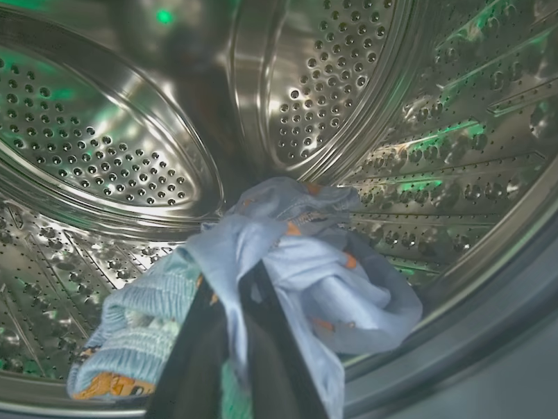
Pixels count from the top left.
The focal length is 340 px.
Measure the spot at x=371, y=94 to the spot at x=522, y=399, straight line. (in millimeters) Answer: ~283 millimetres.
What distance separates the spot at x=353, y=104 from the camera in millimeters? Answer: ~351 millimetres.
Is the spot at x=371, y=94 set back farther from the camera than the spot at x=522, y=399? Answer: Yes.
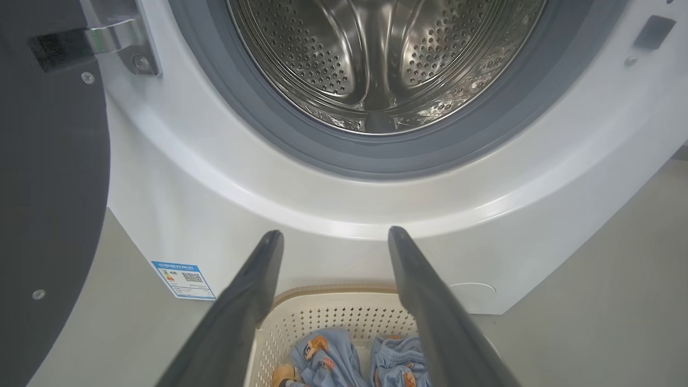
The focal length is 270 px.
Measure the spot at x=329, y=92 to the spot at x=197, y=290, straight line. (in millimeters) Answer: ~431 millimetres.
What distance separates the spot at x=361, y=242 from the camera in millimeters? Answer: ~322 millimetres.
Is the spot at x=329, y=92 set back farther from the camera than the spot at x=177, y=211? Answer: Yes.
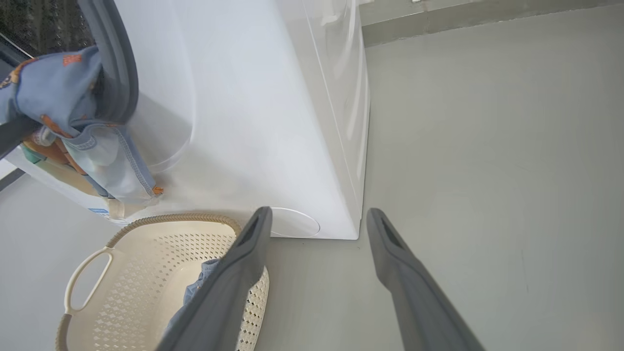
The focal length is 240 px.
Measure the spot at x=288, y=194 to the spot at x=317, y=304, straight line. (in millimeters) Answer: ~185 millimetres.
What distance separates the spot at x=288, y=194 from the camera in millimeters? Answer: ~305 millimetres.
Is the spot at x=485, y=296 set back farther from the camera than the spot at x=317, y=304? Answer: No.
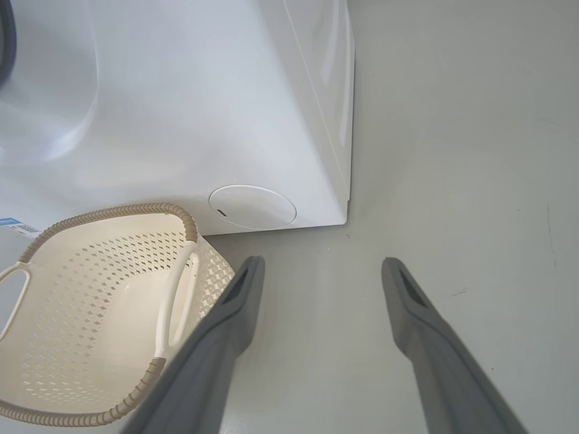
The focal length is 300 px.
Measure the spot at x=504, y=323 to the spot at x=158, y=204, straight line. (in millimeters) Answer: ~386 millimetres.
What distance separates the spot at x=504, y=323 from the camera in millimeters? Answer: ~270 millimetres.
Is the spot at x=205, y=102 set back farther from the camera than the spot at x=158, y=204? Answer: No.
